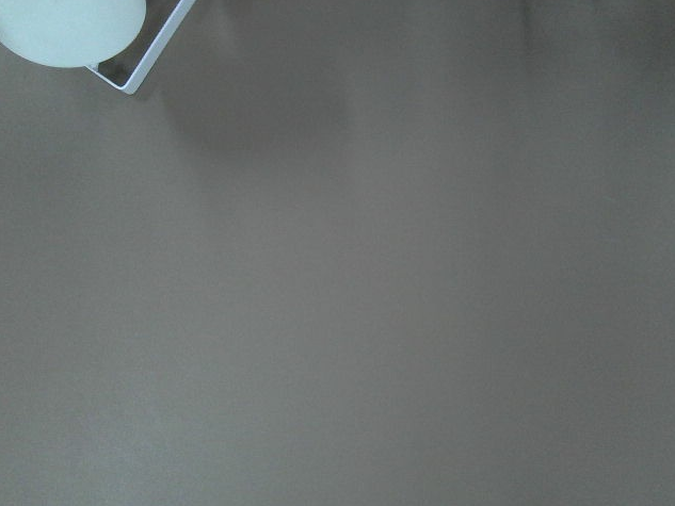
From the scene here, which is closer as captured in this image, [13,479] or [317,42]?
[317,42]

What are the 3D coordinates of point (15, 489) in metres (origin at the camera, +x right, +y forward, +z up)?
(-0.232, 0.355, -0.171)

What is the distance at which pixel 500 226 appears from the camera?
33.6 centimetres

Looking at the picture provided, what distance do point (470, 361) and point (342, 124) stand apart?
18.5cm

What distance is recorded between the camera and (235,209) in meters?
0.337

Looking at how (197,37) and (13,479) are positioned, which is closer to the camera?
(197,37)

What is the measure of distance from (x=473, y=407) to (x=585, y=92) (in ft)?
0.743

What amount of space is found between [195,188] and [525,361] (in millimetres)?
256

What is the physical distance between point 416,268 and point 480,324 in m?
0.059

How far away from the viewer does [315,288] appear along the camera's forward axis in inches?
13.41

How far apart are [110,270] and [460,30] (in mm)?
285

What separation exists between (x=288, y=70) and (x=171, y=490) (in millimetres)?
304

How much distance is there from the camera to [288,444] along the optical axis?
0.349 meters

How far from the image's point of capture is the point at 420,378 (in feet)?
1.132

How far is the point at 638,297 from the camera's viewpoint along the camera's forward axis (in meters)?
0.339

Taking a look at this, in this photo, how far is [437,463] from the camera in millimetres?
349

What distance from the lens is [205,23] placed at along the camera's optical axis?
1.075 ft

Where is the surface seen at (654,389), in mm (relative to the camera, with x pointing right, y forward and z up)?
(221, 344, -95)

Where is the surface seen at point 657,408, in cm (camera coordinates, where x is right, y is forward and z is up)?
(22.4, 34.5, -10.9)

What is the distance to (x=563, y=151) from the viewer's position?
1.088ft
